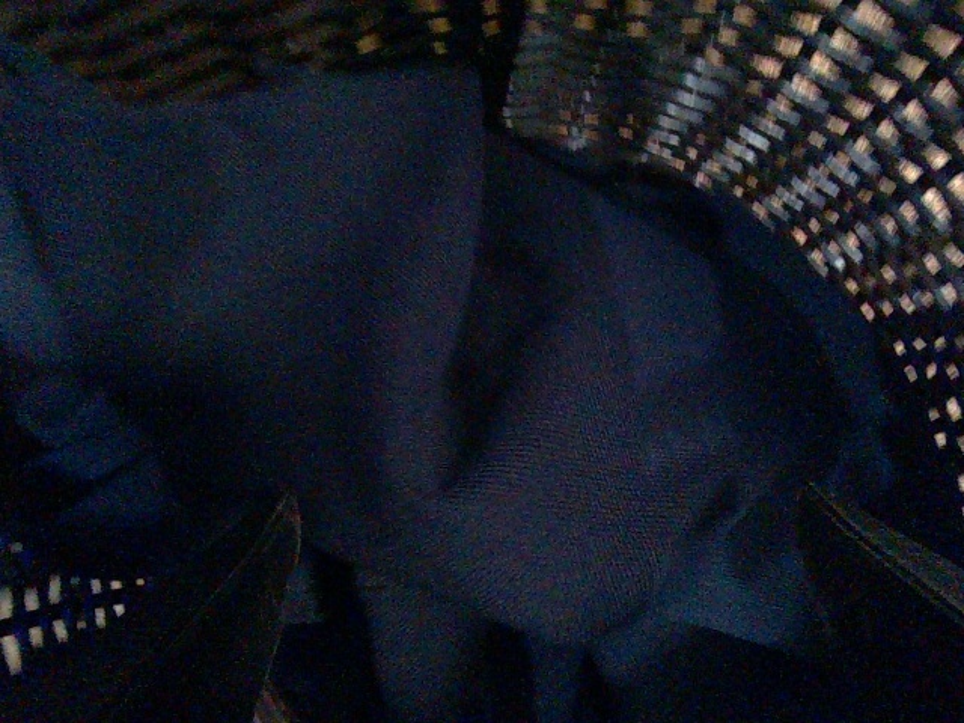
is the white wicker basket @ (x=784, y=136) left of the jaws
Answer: no
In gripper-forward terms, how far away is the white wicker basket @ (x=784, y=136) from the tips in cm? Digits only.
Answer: 14.7
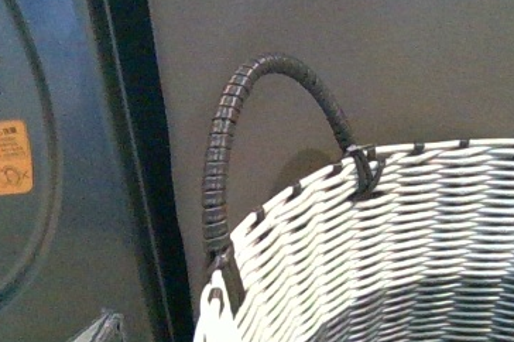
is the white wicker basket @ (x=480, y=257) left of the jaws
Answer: no
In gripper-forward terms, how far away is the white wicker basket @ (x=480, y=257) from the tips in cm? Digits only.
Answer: 24.3
